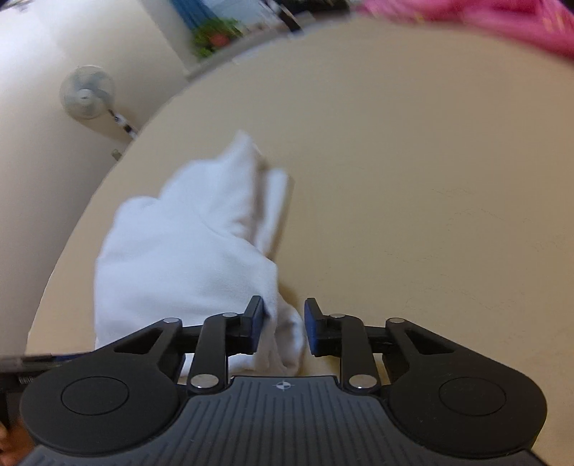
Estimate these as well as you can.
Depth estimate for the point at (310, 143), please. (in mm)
The depth is 332 mm.

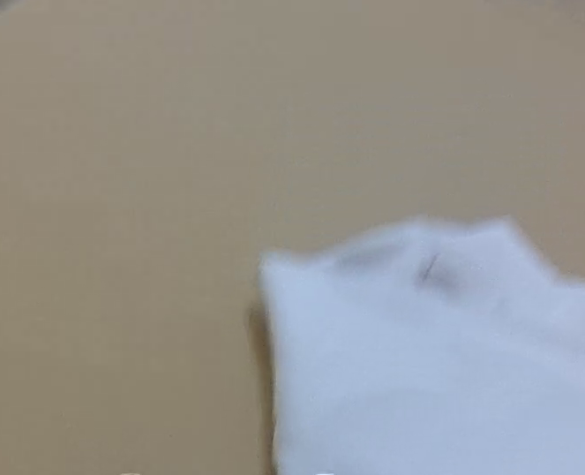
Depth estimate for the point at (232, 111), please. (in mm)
The depth is 519 mm.

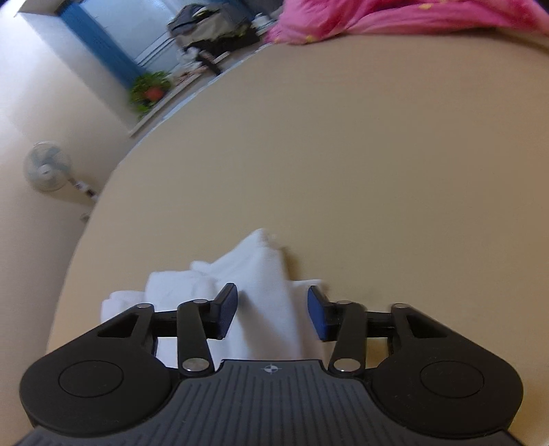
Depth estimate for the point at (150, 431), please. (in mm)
The depth is 34 mm.

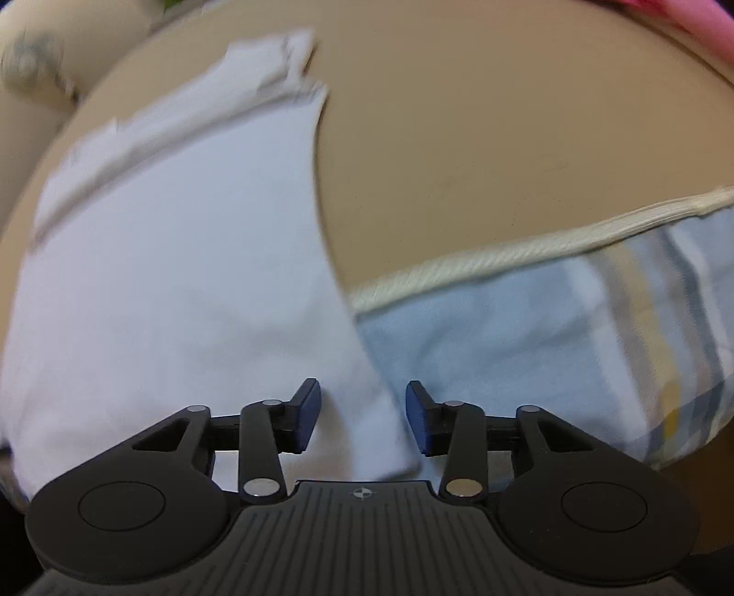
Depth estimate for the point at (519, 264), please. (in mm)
The depth is 165 mm.

